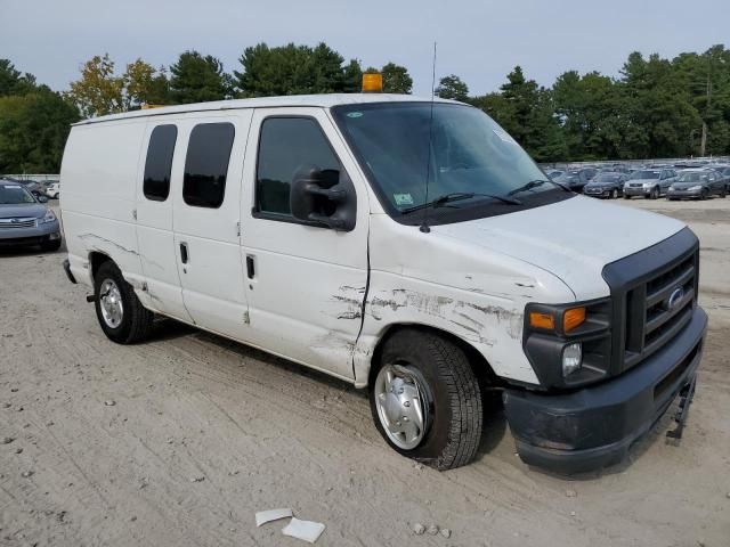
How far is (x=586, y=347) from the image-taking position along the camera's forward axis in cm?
314

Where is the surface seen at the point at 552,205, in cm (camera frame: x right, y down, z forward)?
(121, -44, 417)

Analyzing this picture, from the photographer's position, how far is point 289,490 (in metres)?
3.71

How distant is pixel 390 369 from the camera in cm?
388

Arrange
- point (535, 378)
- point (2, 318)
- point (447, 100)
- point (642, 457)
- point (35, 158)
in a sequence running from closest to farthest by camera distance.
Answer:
point (535, 378)
point (642, 457)
point (447, 100)
point (2, 318)
point (35, 158)

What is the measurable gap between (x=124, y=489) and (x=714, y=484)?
11.0 ft

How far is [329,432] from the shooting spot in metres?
4.40

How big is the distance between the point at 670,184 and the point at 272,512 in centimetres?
3368

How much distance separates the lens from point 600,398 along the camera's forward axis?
3135mm

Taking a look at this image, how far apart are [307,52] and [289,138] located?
245 ft

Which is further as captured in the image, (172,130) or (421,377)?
(172,130)

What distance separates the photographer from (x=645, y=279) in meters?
3.26

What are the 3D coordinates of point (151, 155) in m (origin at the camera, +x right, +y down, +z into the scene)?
(-1.80, -0.99, 5.46)

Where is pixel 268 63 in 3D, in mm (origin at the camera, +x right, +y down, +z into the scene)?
(-10433, -22780, 70188)

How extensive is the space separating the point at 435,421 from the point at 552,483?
2.51ft

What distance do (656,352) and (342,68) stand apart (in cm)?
6621

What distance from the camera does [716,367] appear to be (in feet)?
17.7

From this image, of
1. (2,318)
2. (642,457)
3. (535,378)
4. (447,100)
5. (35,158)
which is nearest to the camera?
(535,378)

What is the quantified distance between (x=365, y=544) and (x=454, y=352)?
1.09 m

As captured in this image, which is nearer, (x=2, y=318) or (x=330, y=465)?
(x=330, y=465)

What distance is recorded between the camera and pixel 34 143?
70.4 metres

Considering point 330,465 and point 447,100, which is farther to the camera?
point 447,100

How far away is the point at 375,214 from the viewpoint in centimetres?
372
